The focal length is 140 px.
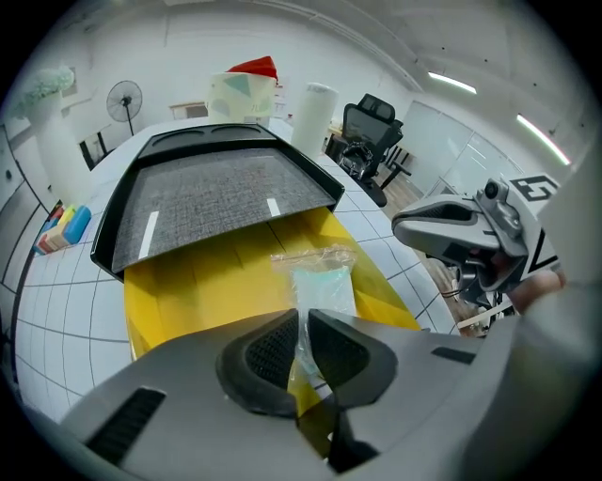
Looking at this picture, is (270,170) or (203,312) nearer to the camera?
(203,312)

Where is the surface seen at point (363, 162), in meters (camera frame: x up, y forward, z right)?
(0.711, 1.154, 0.571)

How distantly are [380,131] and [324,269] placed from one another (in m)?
1.565

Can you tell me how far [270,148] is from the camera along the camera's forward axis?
0.624 feet

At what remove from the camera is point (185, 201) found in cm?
9.6

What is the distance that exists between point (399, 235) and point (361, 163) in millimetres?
1315

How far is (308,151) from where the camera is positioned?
24.0cm

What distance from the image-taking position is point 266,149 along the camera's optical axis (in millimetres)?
185

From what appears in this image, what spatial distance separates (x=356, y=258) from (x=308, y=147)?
216 mm

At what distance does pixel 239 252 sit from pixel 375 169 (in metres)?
1.523

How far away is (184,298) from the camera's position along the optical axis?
3.98 inches

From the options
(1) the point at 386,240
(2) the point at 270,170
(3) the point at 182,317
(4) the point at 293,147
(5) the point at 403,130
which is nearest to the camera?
(3) the point at 182,317

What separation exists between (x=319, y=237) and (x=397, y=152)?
510.9cm

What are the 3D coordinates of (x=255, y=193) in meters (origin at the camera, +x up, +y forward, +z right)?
(0.043, 0.122, -0.042)

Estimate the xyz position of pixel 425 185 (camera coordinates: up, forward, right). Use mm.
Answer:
(1583, 3194, 3603)

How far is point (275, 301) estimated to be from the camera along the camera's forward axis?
0.406ft

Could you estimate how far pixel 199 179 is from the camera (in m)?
0.116

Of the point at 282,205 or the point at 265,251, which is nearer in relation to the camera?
the point at 282,205

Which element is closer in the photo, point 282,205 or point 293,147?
point 282,205

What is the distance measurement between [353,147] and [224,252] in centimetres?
135.4

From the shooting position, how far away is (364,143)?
110.5 cm

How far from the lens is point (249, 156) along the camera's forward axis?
0.163 meters

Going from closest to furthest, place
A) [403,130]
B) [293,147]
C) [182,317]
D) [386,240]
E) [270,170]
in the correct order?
1. [182,317]
2. [270,170]
3. [293,147]
4. [386,240]
5. [403,130]
